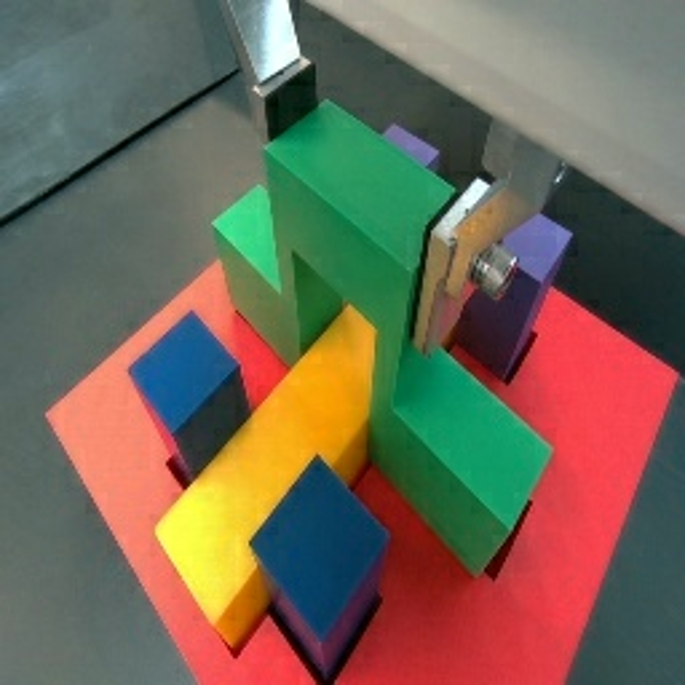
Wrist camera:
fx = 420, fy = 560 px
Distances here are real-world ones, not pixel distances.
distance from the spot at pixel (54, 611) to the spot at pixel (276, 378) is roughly 5.8 inches
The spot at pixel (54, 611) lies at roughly 8.4 inches from the camera.
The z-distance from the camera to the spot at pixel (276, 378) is 8.4 inches.
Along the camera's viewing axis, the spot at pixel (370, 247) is 5.0 inches out.
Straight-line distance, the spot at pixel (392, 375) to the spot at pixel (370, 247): 1.6 inches.
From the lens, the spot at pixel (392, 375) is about 6.0 inches away.
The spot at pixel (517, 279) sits 7.0 inches from the camera.
